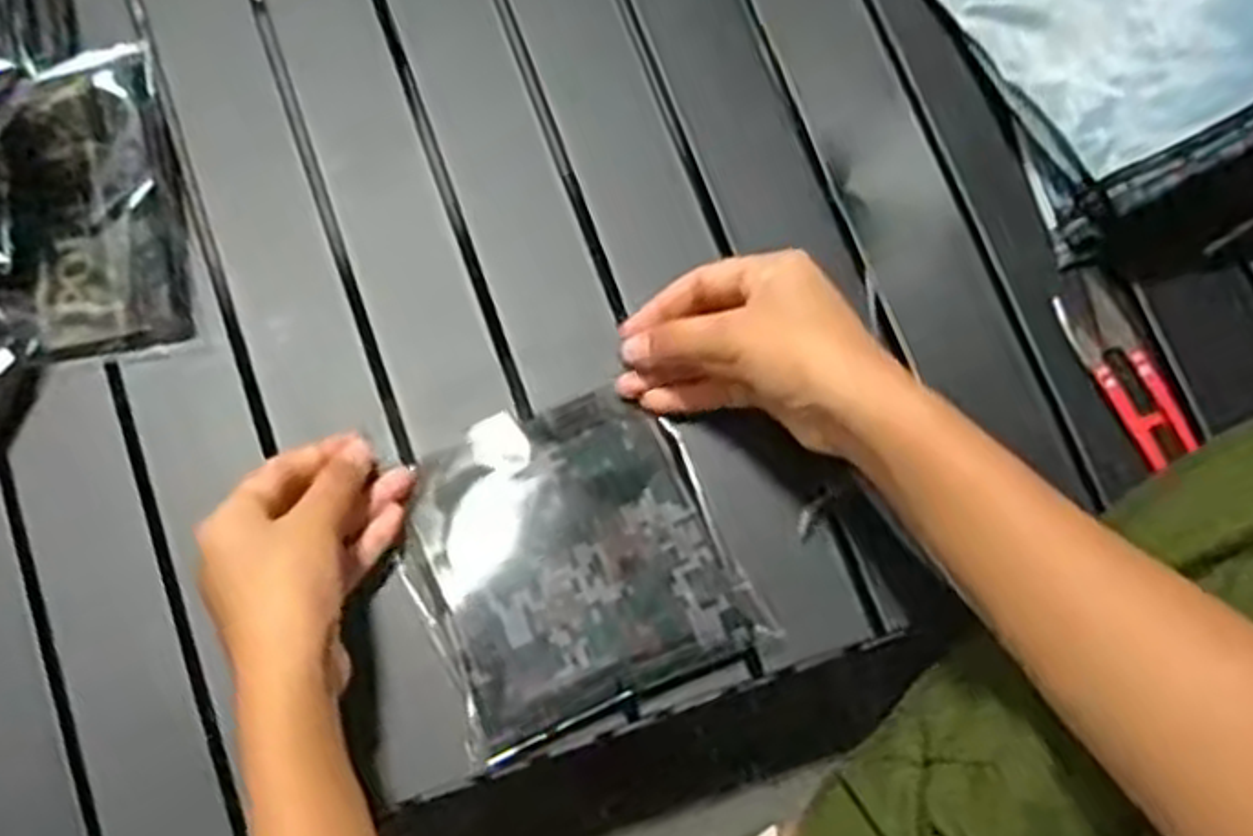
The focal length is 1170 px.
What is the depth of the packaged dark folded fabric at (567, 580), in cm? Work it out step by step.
Endpoints: (423, 619), (704, 504)
True span ≈ 13.4 cm
Span in the image = √((704 − 423)² + (619 − 504)²) = 304 px
Depth = focal length × true span / span in the image = 1170 × 13.4 / 304 = 51.6 cm
